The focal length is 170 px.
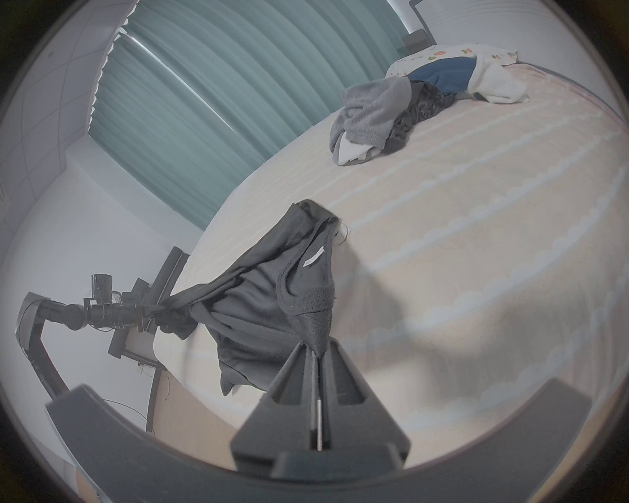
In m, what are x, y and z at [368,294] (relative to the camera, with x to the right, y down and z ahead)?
(0.057, 0.045, 0.170)

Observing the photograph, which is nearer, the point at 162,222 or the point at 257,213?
the point at 257,213

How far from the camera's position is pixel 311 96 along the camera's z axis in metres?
1.076

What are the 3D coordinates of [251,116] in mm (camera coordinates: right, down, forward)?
(-556, -1203, 1204)

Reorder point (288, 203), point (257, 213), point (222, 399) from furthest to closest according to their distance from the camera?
point (257, 213)
point (288, 203)
point (222, 399)

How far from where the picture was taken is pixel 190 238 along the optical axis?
7.342 ft

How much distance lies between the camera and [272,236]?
29.1 cm

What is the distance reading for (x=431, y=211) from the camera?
0.171m

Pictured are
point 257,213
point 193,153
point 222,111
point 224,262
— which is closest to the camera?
point 224,262

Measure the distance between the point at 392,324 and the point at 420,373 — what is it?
0.160ft

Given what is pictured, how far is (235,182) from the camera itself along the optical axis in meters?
1.761

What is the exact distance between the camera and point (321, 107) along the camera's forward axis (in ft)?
3.769

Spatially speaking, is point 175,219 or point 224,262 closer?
point 224,262

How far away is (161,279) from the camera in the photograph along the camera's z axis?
1.745 metres

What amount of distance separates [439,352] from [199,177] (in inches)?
92.98

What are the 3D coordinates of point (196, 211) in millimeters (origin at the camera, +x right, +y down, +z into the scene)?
(-1673, -583, 2099)

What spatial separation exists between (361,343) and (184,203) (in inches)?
107.34

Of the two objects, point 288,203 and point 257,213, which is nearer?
point 288,203

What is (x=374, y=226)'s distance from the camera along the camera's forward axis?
8.44 inches

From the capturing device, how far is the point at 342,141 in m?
0.336

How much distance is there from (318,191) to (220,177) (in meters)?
1.860

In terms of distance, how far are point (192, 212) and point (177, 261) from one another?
2.406 ft

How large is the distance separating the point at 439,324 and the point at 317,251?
0.164 meters
